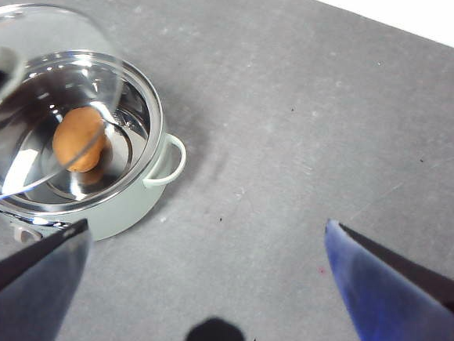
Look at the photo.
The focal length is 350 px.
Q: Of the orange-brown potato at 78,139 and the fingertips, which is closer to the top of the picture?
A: The orange-brown potato at 78,139.
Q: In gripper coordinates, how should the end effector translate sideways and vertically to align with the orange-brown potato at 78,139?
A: Left: 169 millimeters / down: 69 millimeters.
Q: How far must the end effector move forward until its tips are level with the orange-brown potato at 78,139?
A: 323 millimeters.
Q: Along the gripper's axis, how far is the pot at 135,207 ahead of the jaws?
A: 286 millimeters.
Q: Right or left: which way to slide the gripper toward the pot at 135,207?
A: Left.
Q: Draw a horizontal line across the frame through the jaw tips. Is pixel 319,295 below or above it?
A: Below.
